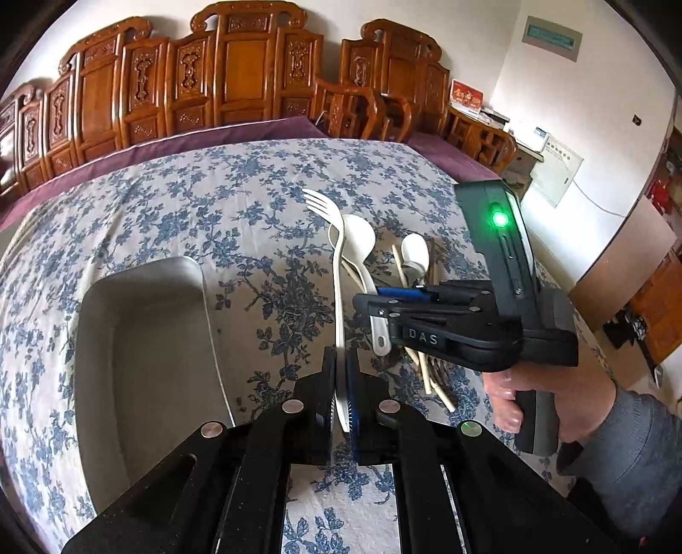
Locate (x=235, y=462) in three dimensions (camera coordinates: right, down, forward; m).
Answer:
(-0.031, 0.051, 0.061)

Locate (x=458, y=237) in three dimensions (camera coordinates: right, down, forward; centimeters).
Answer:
(18.5, -8.3, 37.9)

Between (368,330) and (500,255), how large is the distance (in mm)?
150

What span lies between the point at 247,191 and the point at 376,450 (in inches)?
15.14

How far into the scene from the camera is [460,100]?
1203mm

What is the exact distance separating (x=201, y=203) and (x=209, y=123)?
34.38 inches

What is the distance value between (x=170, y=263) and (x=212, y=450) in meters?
0.183

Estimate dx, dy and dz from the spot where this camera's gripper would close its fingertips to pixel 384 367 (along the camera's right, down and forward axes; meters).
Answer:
(0.039, 0.033, 0.091)

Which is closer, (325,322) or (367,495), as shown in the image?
(367,495)

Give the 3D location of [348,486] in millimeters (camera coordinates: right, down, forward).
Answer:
(5, 142, 152)

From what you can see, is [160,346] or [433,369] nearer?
[160,346]

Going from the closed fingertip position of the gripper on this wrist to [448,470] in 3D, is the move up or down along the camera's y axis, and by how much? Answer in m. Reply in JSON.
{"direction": "down", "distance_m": 0.018}

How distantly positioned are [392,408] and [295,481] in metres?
0.131

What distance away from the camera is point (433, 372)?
0.724 feet

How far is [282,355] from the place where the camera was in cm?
21.2

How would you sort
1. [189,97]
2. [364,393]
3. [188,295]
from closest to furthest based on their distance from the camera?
[364,393], [188,295], [189,97]

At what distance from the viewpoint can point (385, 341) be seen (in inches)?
8.83

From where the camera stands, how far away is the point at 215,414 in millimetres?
165

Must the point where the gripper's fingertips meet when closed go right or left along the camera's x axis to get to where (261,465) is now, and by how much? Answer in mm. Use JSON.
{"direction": "left", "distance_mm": 19}

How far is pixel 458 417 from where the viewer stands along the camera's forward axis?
7.79 inches

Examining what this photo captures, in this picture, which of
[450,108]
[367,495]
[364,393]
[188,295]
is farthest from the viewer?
[450,108]

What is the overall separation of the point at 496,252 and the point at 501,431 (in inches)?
7.35

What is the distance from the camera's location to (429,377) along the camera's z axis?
0.208 m

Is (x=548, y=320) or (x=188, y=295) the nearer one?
(x=548, y=320)

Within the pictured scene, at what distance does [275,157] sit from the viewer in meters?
0.455

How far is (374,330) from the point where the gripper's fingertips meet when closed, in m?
0.100

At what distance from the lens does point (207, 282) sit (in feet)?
0.799
